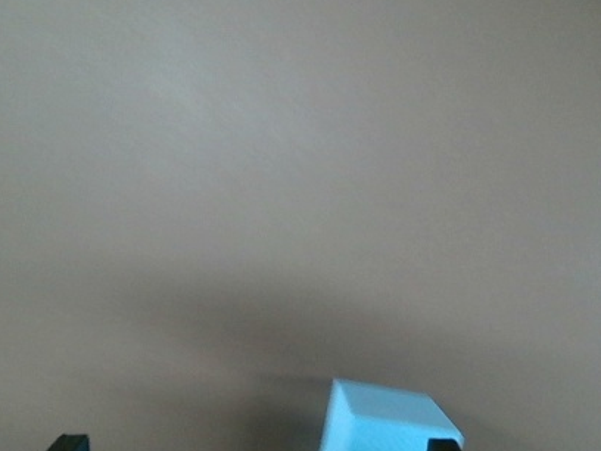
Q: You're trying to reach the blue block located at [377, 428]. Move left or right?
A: right
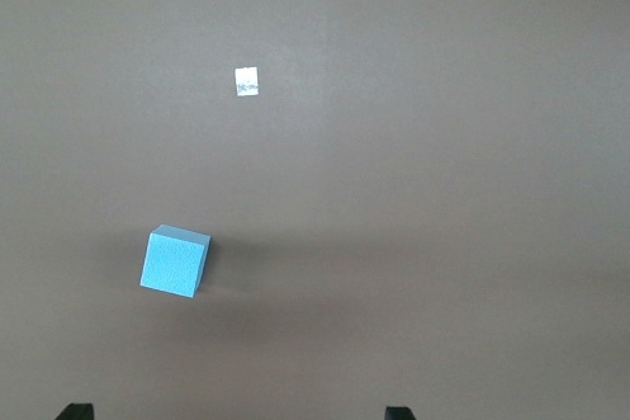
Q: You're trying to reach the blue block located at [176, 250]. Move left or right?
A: left
